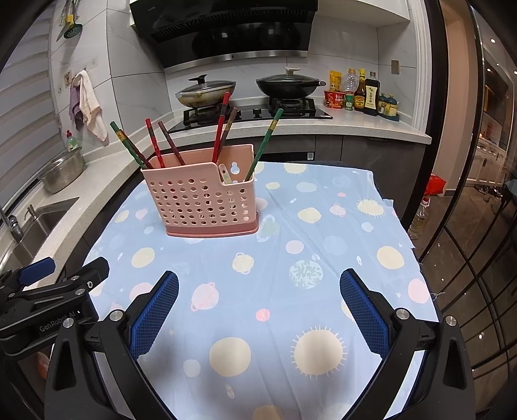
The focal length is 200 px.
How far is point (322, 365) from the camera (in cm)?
18.2
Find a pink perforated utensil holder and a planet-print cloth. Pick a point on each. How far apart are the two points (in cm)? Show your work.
Pink perforated utensil holder: pixel (194, 203), depth ≈ 31.8 cm
Planet-print cloth: pixel (259, 337), depth ≈ 21.9 cm
Gap in the image plane ≈ 20.4 cm
Depth gap = 31.8 - 21.9 = 9.9 cm
Total distance = √(gap in the image plane² + depth gap²) = √(20.4² + 9.9²) = 22.7 cm
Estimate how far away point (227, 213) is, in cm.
33.6
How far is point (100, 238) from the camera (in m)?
0.37
